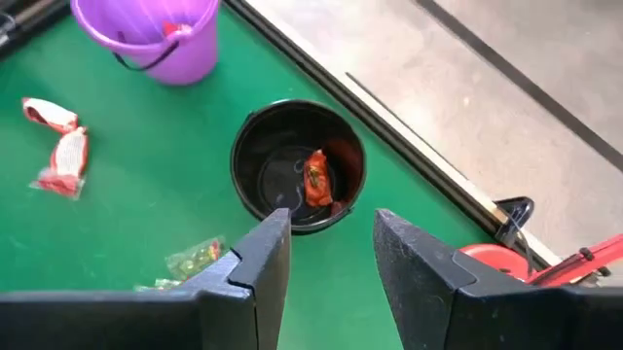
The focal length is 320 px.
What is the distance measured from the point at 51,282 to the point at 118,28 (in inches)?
13.61

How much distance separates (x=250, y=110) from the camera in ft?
1.578

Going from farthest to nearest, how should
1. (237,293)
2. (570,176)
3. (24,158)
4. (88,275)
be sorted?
(570,176) → (24,158) → (88,275) → (237,293)

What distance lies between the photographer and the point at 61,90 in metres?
0.472

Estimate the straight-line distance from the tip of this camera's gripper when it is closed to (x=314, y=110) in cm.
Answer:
27.7

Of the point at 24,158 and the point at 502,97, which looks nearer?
the point at 24,158

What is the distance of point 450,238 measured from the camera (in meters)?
0.450

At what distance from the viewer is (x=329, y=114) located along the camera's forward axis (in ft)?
1.201

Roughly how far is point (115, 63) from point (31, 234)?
10.65 inches

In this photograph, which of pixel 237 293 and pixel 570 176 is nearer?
pixel 237 293

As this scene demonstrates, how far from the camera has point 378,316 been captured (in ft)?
1.370

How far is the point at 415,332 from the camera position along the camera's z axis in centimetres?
7.6

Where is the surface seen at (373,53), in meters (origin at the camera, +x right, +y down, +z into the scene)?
(0.291, -0.551, 1.471)

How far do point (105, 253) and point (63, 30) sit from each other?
0.362m

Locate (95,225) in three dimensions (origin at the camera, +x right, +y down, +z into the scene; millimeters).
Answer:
(-291, 72, 426)

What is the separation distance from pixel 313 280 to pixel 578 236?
1440 mm

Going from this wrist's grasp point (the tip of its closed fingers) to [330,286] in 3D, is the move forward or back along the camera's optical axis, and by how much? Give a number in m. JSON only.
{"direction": "forward", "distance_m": 0.315}

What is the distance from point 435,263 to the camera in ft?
0.223

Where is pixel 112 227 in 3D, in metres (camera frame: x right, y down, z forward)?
(-0.269, 0.074, 0.427)

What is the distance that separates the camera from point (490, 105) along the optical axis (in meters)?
1.451

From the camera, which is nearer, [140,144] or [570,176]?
[140,144]

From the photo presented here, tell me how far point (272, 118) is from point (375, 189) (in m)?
0.186

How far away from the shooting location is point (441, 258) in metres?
0.070

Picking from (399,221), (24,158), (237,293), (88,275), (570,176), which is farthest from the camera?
(570,176)

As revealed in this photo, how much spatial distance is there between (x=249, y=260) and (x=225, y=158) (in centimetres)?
40.7

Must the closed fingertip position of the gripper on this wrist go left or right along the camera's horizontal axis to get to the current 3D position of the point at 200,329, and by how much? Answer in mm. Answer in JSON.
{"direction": "left", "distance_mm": 23}

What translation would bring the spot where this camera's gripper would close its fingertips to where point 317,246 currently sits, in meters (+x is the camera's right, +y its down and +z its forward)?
(-0.001, 0.083, 0.327)
